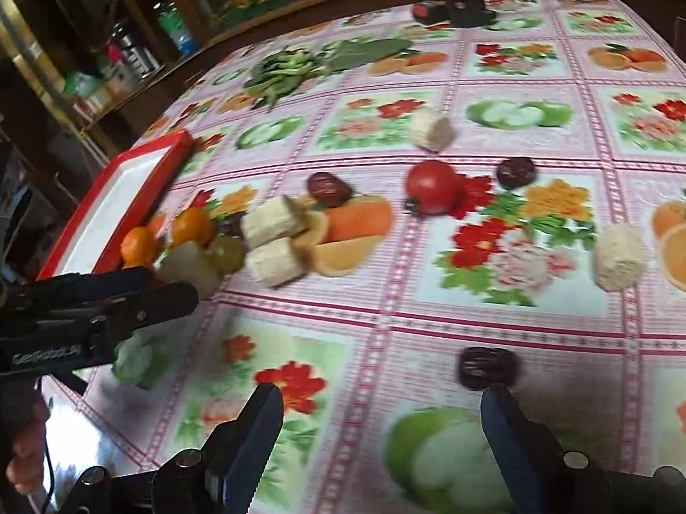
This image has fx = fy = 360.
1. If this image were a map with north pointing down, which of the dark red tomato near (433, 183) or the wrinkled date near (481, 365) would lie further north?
The wrinkled date
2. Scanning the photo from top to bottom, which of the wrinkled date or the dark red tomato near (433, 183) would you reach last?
The wrinkled date
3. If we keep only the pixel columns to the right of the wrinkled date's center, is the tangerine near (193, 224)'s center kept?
No
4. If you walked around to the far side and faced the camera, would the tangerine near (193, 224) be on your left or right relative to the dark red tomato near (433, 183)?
Right
